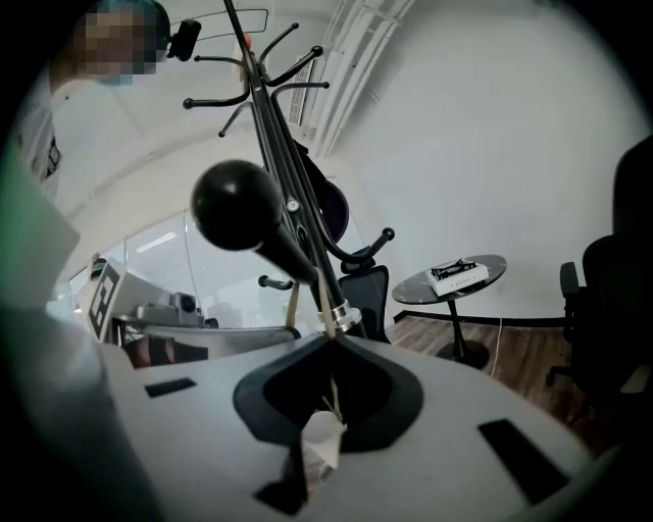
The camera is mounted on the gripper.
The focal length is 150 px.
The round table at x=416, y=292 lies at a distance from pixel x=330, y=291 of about 0.9 m.
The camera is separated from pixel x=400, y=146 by 1.4 m.
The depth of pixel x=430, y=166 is 1.2 m.
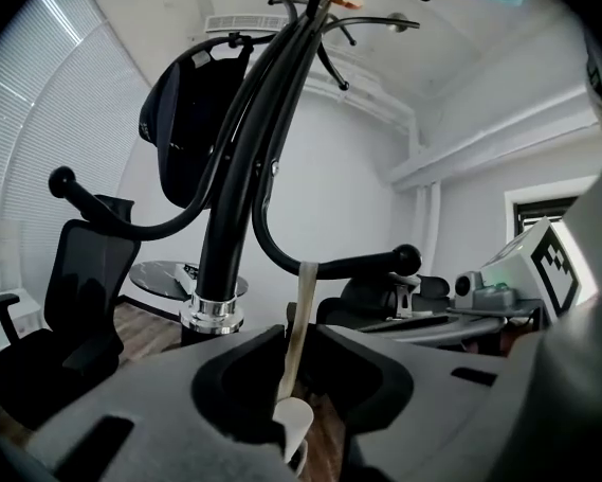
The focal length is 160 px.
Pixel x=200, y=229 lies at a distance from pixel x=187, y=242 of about 0.2 m.
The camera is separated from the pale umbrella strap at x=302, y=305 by 0.1 m.
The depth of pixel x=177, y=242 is 1.4 m.
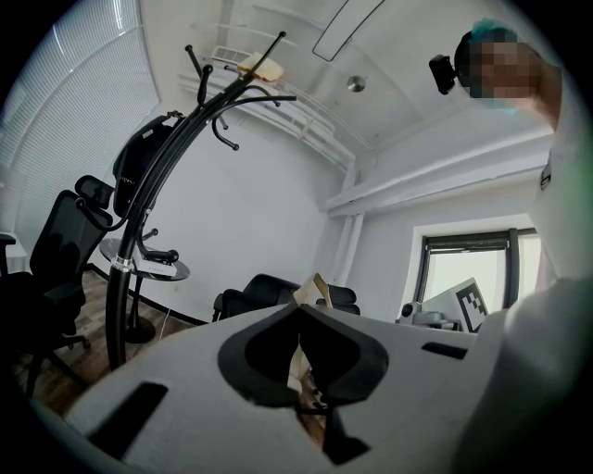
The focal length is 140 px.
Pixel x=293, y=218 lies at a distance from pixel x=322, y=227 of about 0.5 m.
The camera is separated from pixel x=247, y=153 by 1.7 m.
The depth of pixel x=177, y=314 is 1.2 m.
